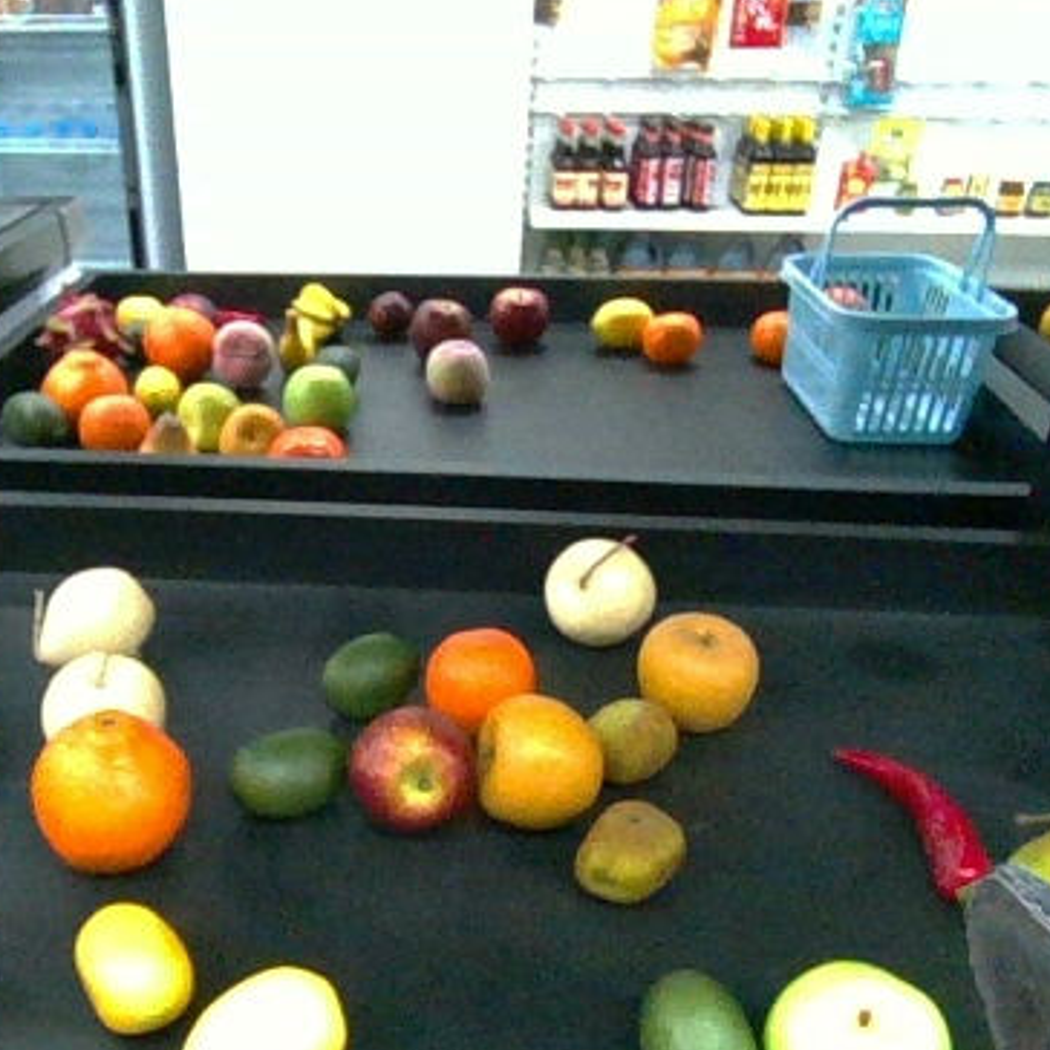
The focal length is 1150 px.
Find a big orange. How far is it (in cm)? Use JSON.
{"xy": [113, 780], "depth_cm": 69.7}
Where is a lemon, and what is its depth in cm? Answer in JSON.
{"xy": [266, 1045], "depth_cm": 55.4}
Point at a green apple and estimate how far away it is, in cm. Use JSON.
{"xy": [855, 1039], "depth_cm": 55.5}
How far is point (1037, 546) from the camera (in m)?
1.02
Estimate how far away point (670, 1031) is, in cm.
57.9
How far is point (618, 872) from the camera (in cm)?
69.8
